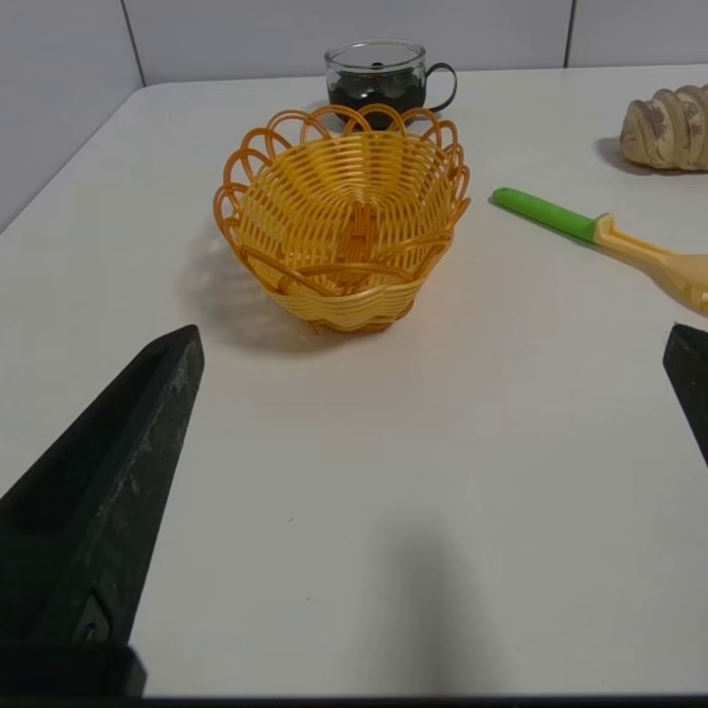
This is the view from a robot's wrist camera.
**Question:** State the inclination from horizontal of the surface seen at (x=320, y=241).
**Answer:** 12 deg.

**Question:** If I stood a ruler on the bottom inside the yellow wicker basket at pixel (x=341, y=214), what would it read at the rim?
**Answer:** 39 millimeters.

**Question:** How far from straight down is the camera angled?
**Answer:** 50 deg.

